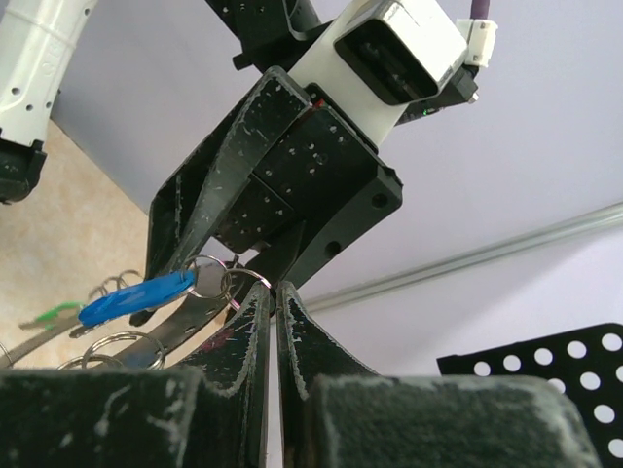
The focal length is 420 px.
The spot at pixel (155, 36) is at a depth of 0.627 metres.
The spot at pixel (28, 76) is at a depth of 0.377 metres.
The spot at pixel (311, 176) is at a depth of 0.208 metres.
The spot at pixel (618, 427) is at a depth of 0.573 metres.
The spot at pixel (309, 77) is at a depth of 0.192 metres.
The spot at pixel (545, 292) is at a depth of 0.885 metres.
